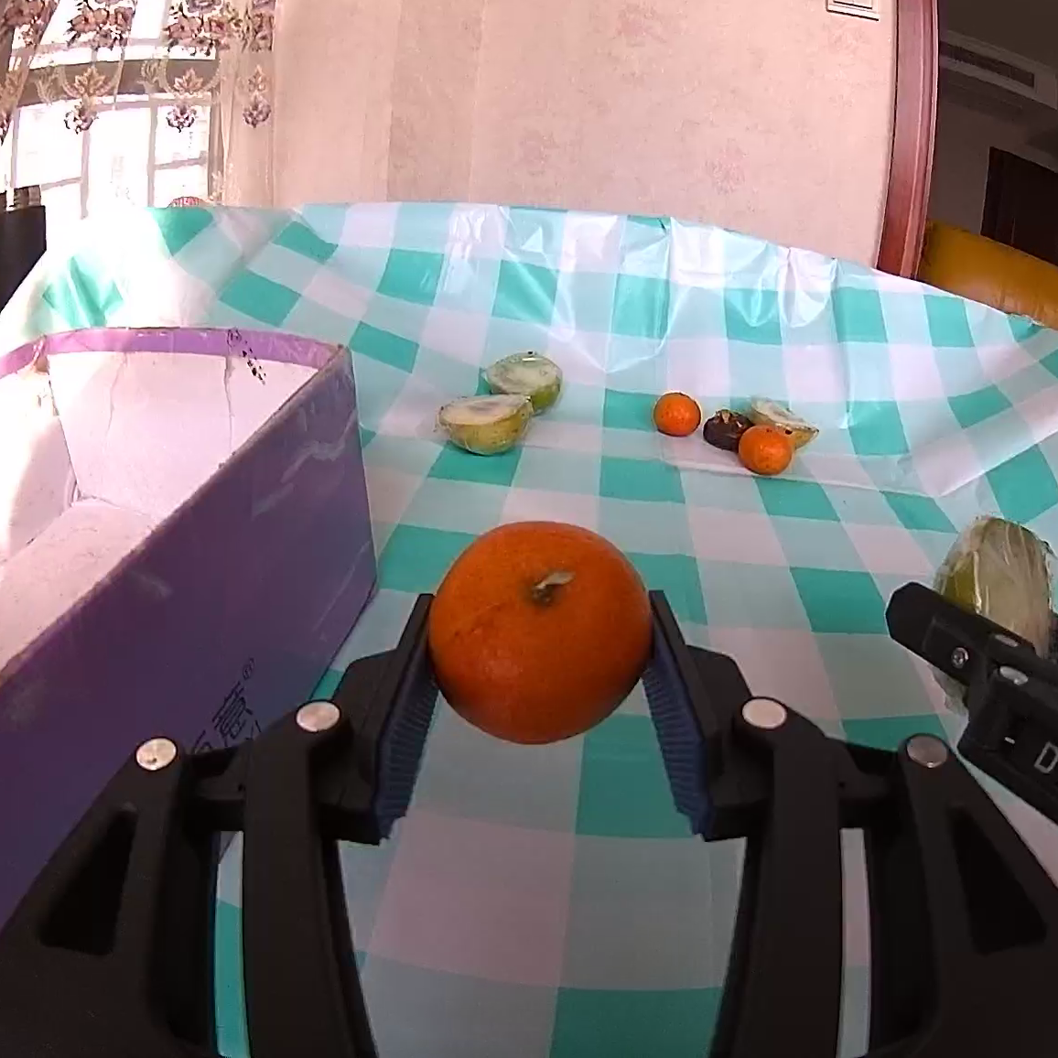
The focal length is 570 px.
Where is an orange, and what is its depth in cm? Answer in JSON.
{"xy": [538, 618], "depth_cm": 9.3}
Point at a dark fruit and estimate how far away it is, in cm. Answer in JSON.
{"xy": [721, 432], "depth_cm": 43.6}
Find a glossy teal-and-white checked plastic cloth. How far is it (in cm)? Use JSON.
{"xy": [544, 907], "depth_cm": 13.7}
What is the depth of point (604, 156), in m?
0.894
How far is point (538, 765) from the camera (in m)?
0.188
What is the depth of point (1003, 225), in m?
2.699
